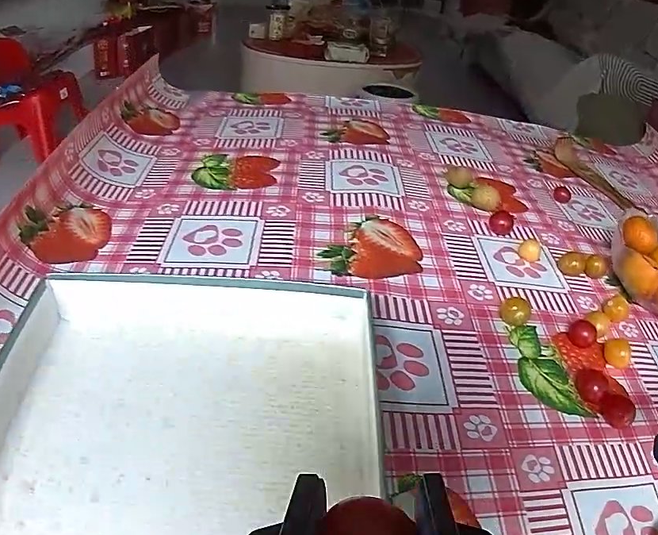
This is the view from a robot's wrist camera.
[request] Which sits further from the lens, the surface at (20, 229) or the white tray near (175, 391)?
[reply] The surface at (20, 229), I'd say.
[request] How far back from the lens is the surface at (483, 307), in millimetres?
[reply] About 345 millimetres from the camera.
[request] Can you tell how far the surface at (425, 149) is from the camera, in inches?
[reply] The depth is 22.3 inches.
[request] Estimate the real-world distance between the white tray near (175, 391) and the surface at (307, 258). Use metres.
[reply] Around 0.154 metres.
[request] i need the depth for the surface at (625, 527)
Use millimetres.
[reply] Approximately 205 millimetres.
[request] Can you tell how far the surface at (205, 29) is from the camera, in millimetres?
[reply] I'd say 3686 millimetres.
